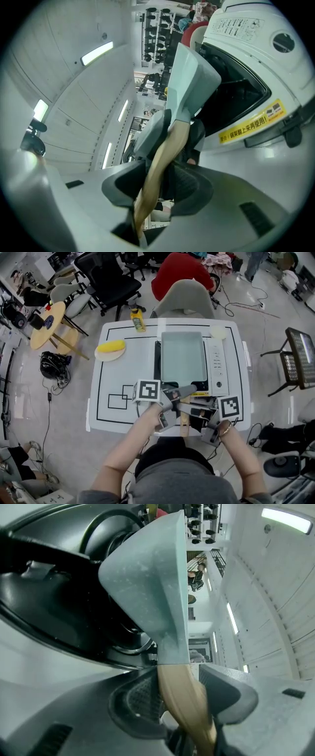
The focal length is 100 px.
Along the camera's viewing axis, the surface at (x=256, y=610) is 5.8 feet out.
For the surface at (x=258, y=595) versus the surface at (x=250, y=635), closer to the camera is the surface at (x=258, y=595).
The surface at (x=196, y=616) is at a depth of 14.6 feet.
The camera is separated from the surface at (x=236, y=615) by 9.5 feet.
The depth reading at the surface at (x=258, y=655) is 5.8 feet.
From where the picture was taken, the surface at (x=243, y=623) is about 8.1 feet away.
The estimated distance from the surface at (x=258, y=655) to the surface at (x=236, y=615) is 5.7 feet.
